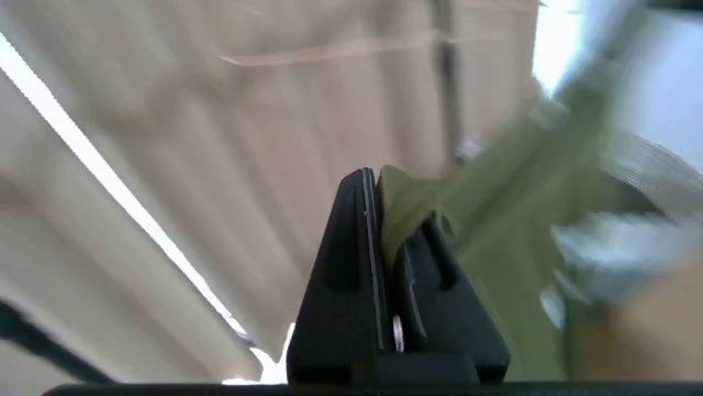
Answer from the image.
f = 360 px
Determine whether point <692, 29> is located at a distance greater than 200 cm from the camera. No.
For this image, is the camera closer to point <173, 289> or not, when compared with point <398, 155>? Yes.
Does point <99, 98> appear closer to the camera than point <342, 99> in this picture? Yes.
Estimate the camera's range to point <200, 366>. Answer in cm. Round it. 96
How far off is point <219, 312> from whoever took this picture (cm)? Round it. 92
